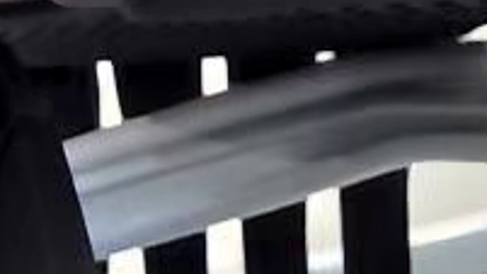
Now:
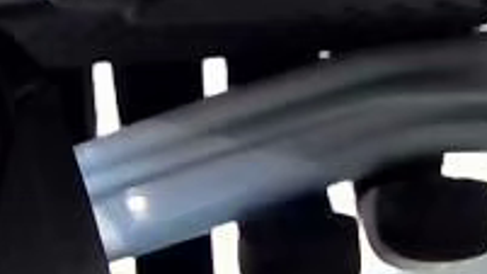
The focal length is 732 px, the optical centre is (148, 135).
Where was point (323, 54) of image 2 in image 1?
moved
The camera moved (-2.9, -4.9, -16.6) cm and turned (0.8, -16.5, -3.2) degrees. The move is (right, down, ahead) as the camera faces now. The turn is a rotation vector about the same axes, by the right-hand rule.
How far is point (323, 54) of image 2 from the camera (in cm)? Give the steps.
In image 1: it moved, so can't triangulate
Estimated depth ≈ 10.2 cm
